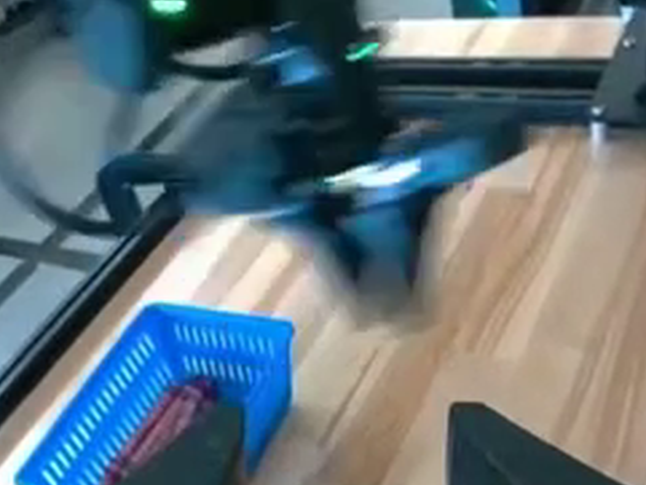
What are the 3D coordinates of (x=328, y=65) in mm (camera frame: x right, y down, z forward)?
(2, -78, 393)

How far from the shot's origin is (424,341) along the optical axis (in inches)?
22.16

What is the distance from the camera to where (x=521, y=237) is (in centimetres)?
62.5

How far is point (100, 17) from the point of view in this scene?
0.358 metres

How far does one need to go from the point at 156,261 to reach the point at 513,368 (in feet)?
1.028

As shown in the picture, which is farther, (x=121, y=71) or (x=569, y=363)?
(x=569, y=363)

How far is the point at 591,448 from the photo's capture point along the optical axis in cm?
47.0

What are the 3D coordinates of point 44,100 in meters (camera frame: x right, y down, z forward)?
(-1.040, -0.528, 3.219)

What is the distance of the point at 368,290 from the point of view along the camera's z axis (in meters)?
0.439

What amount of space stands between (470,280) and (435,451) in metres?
0.147

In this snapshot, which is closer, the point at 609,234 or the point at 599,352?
the point at 599,352

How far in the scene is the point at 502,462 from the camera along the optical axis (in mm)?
86

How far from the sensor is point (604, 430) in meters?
0.478

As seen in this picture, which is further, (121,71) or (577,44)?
(577,44)

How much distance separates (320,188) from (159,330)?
0.687 ft

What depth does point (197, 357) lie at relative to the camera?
56.3 centimetres

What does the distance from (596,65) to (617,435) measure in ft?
1.262
